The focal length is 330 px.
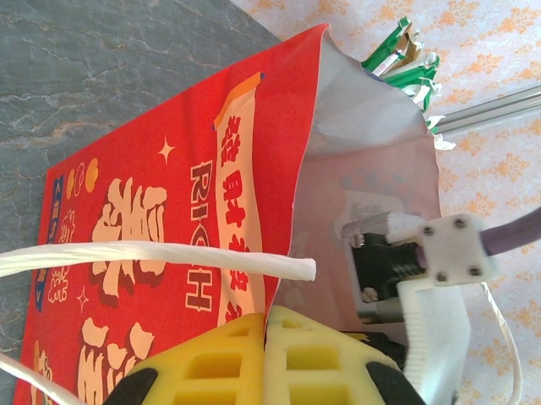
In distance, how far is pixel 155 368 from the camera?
0.204 ft

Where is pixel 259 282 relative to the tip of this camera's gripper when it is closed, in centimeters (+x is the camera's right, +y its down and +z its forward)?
(-0.3, -1.2, 0.0)

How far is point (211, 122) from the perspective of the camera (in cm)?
13.7

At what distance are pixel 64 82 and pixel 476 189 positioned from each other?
0.738 metres

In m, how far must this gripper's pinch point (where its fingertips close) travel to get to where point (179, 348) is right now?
0.031

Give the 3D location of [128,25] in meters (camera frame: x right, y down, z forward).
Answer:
(-0.150, -0.194, 0.359)

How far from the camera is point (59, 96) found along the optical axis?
11.81 inches

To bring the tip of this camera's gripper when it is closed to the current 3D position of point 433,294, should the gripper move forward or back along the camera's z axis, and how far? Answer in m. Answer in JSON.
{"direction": "forward", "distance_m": 0.019}

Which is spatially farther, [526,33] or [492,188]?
[492,188]

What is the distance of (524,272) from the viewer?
23.46 inches

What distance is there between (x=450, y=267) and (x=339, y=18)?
0.529m

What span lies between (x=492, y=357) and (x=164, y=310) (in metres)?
0.687

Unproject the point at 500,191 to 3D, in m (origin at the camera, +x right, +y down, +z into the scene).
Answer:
(0.465, -0.023, 0.656)

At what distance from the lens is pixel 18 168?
27.0 centimetres

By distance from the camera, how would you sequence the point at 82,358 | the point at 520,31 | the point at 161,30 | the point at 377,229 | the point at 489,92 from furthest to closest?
the point at 489,92 → the point at 520,31 → the point at 161,30 → the point at 82,358 → the point at 377,229

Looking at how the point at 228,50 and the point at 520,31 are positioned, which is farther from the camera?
the point at 520,31

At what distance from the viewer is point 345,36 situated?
55.4 centimetres

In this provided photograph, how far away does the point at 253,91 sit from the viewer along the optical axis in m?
0.118

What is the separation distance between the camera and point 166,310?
13.8cm

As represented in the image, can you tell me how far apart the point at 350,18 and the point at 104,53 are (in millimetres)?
374

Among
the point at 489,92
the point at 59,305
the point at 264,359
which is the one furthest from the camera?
the point at 489,92

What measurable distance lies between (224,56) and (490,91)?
543mm

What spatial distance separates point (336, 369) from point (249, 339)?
1.9 cm

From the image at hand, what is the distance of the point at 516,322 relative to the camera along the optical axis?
0.587 m

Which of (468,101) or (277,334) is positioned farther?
(468,101)

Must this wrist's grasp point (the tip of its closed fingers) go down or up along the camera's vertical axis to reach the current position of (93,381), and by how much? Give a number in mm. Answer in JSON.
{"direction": "down", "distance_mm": 60}

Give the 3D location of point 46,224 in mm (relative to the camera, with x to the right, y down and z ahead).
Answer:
(-175, 16, 262)
